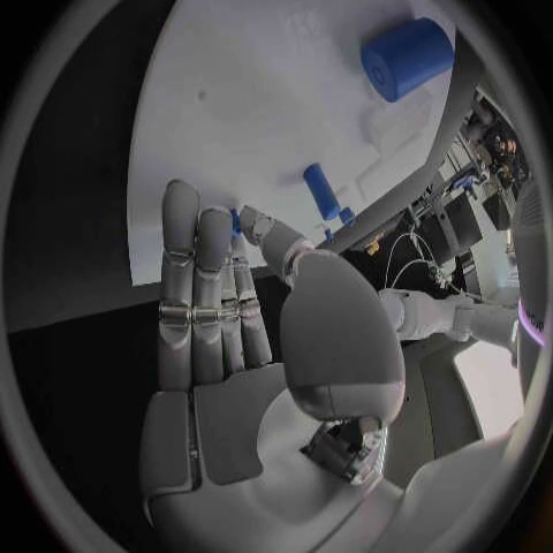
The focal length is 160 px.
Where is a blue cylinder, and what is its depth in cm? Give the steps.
Pixel: (313, 175)
Opposite edges: (310, 166), (334, 217)
Apparent size = √((334 - 310)² + (217 - 166)²) = 56 px
Physical size ≈ 3.9 cm
Depth = focal length × physical size / apparent size = 160 × 3.9 / 56 = 11.1 cm
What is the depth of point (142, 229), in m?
0.092
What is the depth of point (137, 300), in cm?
20.5
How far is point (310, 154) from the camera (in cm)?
11.0
